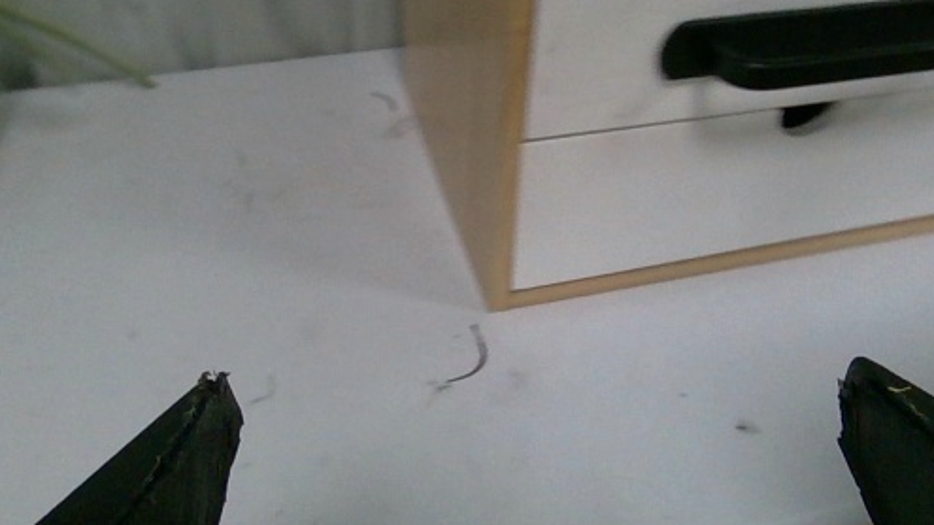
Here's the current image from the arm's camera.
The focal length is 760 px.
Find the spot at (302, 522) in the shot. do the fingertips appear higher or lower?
higher

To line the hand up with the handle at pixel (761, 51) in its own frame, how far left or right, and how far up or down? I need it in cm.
right: 12.8 cm; down: 3.5 cm

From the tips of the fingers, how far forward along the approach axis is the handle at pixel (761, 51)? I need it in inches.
around 9.5 in

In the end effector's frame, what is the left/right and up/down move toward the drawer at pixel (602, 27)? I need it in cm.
right: 5.8 cm; down: 2.5 cm

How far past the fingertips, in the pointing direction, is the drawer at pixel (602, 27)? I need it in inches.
around 9.5 in

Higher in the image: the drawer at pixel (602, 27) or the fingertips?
the drawer at pixel (602, 27)

